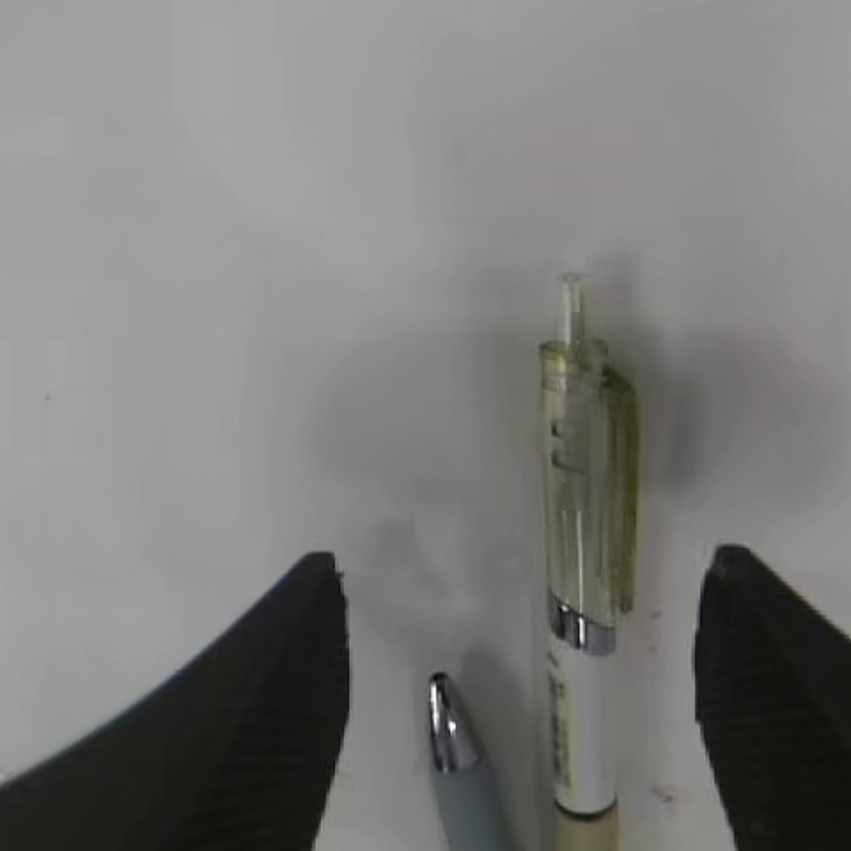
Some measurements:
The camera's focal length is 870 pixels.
does the grey-blue pen at (461, 770) fall within 4 cm of gripper tips
No
Looking at the image, how far left or right of the fingertips is the pale yellow-green pen at (587, 584)?
Right by 1 cm
in gripper-cam coordinates, is the pale yellow-green pen at (587, 584) an up move or a down move?
Down
Depth estimate for the pale yellow-green pen at (587, 584), please.
Roughly 14 cm
